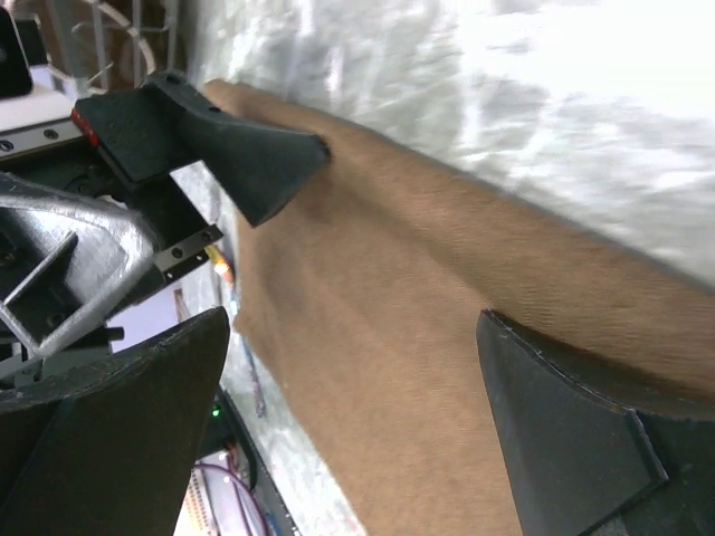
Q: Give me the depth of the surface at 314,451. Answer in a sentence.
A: Judging by eye, the surface at 314,451 is 0.344 meters from the camera.
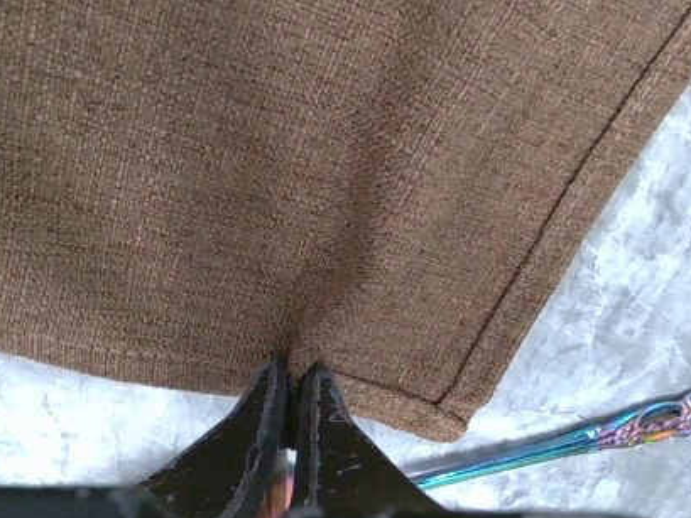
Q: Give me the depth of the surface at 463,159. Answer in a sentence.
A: Judging by eye, the surface at 463,159 is 0.134 meters from the camera.
